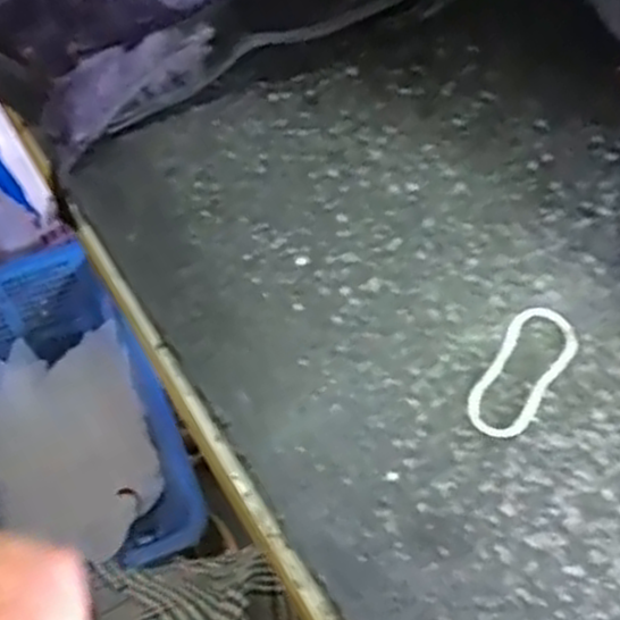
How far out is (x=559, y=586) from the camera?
0.274 metres

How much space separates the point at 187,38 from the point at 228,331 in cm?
11.7

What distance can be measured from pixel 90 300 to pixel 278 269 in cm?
88.8

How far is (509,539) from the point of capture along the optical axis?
0.280 metres

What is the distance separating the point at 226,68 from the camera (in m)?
0.343

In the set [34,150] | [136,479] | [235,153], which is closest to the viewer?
[235,153]

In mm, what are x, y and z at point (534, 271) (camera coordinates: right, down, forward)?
(79, -13, 320)

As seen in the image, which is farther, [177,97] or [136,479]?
[136,479]

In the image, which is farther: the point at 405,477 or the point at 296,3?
the point at 296,3

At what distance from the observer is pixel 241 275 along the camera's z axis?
1.046 ft

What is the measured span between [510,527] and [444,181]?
0.129 m

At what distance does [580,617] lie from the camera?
0.270 meters

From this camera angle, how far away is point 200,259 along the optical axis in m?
0.320

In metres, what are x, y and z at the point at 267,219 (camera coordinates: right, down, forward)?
(-0.016, -0.033, 0.327)

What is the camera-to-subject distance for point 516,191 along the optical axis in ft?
1.099

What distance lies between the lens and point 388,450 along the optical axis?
0.292 m

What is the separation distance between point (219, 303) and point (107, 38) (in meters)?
0.114

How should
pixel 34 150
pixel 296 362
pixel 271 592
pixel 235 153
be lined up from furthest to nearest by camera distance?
pixel 271 592 > pixel 34 150 > pixel 235 153 > pixel 296 362

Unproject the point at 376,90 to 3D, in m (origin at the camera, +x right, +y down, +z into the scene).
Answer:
(0.026, -0.085, 0.353)

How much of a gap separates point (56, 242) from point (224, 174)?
2.778ft

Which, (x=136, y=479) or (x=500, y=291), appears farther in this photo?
(x=136, y=479)

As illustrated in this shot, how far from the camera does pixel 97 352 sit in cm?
111.4

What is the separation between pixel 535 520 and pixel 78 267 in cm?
92.5
